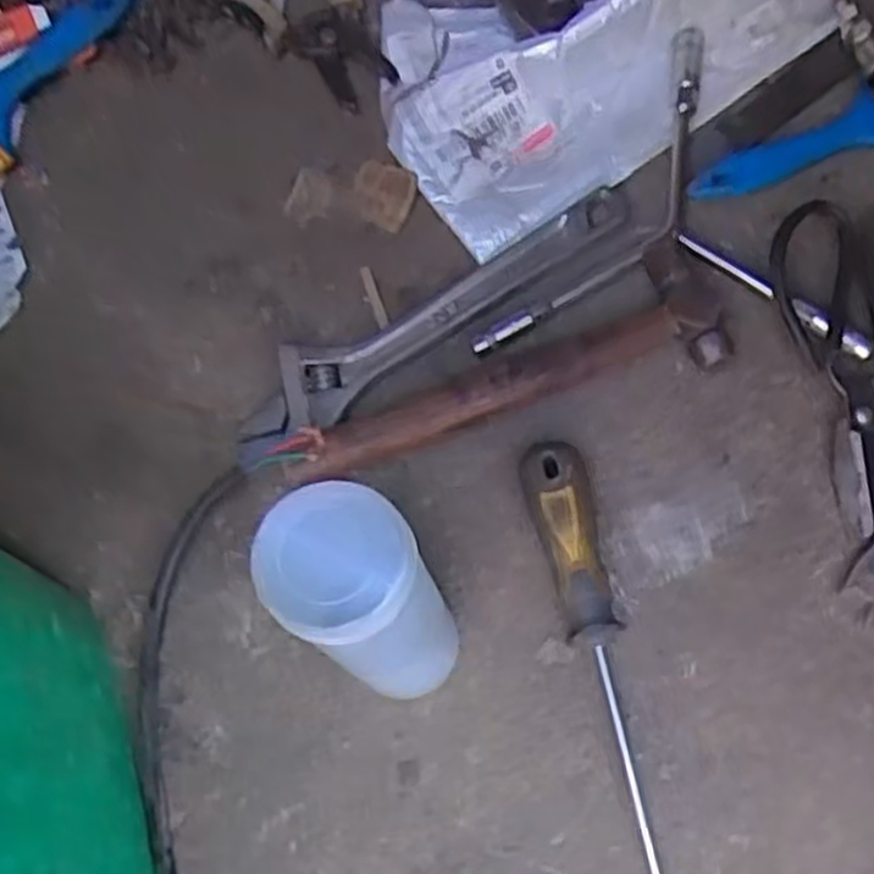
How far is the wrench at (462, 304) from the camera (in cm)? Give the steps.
Opposite edges: (264, 402), (629, 223)
Real size across the view ~ 22.6 cm
Size in the image = sqrt((629 - 264)**2 + (402 - 223)**2) = 407 px
Focal length ~ 950 px
Depth = focal length * real size / size in the image = 950 * 22.6 / 407 = 52.8 cm
